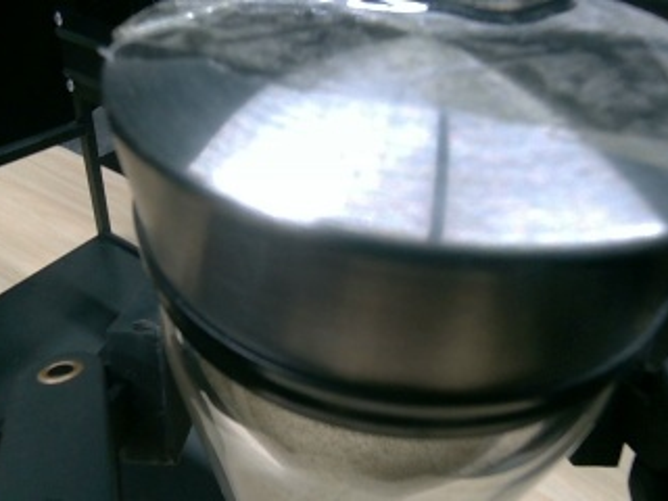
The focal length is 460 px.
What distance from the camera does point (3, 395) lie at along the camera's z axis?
0.297 meters

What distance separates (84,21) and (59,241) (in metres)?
0.227

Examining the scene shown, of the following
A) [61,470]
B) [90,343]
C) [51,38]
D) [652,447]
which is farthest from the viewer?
[90,343]

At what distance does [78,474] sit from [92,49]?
1.067ft

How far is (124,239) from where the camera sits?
45.4 centimetres

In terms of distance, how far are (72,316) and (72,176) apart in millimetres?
240

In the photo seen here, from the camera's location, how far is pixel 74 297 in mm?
374

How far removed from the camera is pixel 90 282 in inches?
15.41

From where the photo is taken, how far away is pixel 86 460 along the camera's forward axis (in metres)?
0.051

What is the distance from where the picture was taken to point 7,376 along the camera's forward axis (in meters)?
0.308

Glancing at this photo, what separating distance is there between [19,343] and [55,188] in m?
0.236

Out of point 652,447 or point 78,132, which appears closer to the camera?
point 652,447

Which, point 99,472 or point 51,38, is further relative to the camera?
point 51,38

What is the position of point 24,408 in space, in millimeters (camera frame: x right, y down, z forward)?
(-41, 21, 58)

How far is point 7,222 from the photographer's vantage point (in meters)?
0.445

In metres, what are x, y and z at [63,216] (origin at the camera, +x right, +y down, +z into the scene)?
(-0.288, -0.037, 0.469)

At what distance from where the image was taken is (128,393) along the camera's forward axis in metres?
0.071
